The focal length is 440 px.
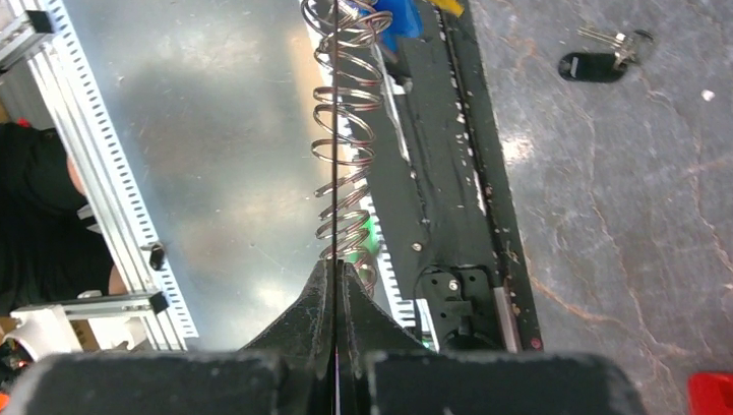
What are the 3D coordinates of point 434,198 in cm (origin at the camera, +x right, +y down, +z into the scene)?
(6.8, -0.8, 44.5)

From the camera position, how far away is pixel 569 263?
416mm

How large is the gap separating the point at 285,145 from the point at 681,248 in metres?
0.387

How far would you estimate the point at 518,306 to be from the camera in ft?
1.523

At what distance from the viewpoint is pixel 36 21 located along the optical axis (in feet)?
1.835

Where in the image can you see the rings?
[344,125]

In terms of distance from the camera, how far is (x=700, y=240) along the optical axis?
370mm

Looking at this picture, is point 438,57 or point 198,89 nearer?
point 438,57

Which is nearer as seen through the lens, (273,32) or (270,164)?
(273,32)

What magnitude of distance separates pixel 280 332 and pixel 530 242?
1.246 ft

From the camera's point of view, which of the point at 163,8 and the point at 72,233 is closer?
the point at 163,8

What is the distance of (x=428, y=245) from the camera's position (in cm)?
46.2

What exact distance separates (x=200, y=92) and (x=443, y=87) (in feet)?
0.954

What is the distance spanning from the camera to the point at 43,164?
818 millimetres

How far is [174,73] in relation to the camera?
0.522 metres

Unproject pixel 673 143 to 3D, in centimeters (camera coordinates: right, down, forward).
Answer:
(24.1, -5.0, 35.7)

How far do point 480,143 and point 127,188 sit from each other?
49.8cm

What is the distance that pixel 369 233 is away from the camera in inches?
19.07
